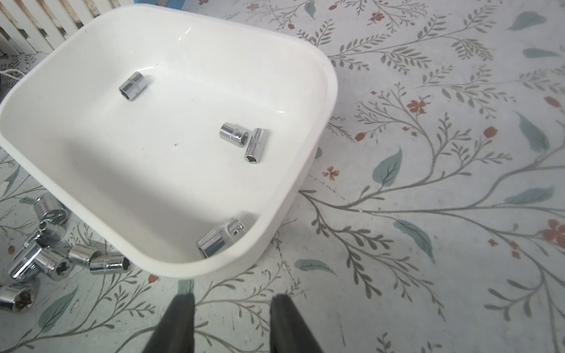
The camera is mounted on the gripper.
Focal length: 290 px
> Measure the straight-line distance from the white storage box located at x=330, y=83 to the surface at x=489, y=230.
127mm
> Measure the straight-line distance from the surface at x=353, y=58 to the surface at x=219, y=191.
172mm
> Measure the straight-line distance from the surface at x=147, y=149 to the surface at x=240, y=38.
122mm
> Measure the straight-line distance from the surface at x=331, y=131 to the surface at x=397, y=12.
158mm
> what is distance of the white storage box located at x=330, y=83 to the camera
174mm
